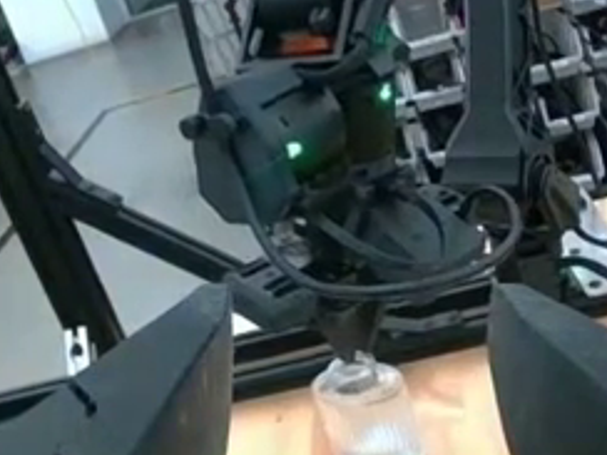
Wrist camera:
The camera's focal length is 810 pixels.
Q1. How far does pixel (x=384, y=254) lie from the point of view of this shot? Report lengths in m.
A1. Its depth is about 0.460 m.

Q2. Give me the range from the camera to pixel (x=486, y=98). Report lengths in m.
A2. Close to 0.594 m.

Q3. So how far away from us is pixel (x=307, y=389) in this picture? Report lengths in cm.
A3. 67.9 cm.

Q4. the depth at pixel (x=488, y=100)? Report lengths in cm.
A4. Depth: 59.3 cm.

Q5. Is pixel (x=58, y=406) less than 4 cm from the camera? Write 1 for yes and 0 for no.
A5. 0

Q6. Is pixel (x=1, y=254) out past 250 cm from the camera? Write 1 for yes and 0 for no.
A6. 1

